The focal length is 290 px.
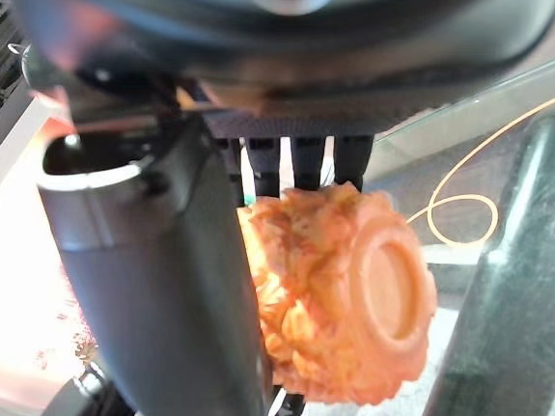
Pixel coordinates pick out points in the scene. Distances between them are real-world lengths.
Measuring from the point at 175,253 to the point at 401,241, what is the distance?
84 mm

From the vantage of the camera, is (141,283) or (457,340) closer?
(141,283)

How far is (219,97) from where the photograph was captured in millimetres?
51

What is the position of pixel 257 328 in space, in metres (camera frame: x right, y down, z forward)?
(-0.005, 0.032, 0.075)

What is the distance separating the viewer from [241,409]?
0.068 m

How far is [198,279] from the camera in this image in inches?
1.97

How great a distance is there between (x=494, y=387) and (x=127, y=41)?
0.258 meters

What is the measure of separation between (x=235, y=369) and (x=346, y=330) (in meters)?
0.040

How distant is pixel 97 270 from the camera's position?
0.044 m

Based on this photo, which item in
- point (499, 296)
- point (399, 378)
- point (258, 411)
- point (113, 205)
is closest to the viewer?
point (113, 205)

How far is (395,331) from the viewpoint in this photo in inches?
3.72

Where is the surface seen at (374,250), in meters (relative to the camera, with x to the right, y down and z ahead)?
(0.032, 0.014, 0.098)

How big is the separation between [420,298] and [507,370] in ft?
0.484

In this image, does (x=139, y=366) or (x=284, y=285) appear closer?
(x=139, y=366)

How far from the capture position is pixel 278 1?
0.039 m

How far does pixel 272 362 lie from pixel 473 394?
18.9 cm

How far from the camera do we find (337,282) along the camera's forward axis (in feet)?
0.294

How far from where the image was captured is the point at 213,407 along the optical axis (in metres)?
0.063

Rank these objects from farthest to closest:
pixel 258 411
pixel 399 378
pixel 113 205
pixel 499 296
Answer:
pixel 499 296
pixel 399 378
pixel 258 411
pixel 113 205

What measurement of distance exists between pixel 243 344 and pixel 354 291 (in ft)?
0.134

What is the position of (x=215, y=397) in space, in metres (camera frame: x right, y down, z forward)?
(-0.013, 0.041, 0.061)

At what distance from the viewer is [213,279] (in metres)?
0.053

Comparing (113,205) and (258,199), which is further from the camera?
(258,199)
